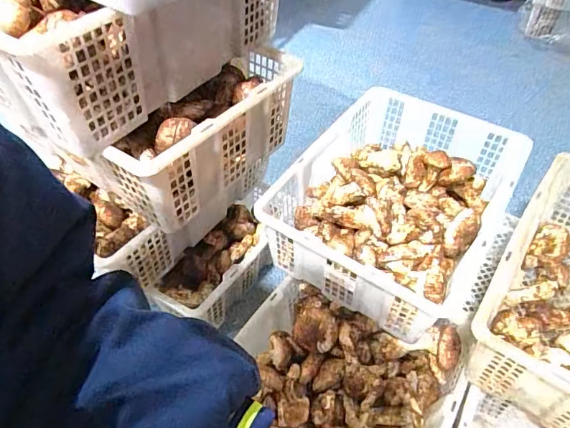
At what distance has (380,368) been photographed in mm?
760

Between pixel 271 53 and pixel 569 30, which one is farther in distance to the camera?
pixel 569 30

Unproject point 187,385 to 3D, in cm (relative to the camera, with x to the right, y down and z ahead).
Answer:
(-6.2, 10.9, 27.1)

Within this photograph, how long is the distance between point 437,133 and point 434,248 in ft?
1.043

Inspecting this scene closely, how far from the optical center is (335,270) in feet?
2.252

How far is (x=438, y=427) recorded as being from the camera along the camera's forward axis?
0.644m

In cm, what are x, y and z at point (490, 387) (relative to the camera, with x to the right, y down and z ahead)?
(31.3, 26.4, 64.9)

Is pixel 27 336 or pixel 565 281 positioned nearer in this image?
pixel 27 336

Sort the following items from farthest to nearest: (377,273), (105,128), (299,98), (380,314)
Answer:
(299,98)
(380,314)
(377,273)
(105,128)

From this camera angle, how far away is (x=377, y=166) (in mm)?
859

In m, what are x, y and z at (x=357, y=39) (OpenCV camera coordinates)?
(0.296, -0.718, 1.750)

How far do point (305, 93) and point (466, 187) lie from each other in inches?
30.37

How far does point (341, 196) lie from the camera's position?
0.784 meters

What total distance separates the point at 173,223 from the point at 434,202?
0.483 m

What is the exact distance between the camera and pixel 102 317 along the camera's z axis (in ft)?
0.990

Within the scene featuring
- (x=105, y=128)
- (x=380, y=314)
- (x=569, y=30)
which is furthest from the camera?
(x=569, y=30)

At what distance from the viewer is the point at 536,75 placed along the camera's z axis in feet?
5.191

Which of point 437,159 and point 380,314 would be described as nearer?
point 380,314

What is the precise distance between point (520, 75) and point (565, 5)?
12.38 inches

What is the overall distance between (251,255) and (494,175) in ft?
1.754

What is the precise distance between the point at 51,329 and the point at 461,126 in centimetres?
85.2

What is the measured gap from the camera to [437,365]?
74.3cm

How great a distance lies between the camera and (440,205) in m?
0.798
